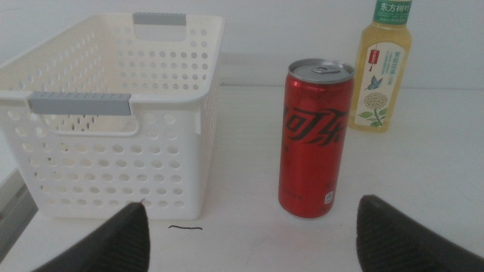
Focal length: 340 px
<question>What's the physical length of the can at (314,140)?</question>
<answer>15.1 centimetres.</answer>
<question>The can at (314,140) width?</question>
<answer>5.2 centimetres.</answer>
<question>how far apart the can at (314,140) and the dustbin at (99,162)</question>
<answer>17.9 centimetres.</answer>
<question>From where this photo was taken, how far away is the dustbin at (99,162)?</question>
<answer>28.4 centimetres.</answer>
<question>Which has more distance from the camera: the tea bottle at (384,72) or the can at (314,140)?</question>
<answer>The tea bottle.</answer>
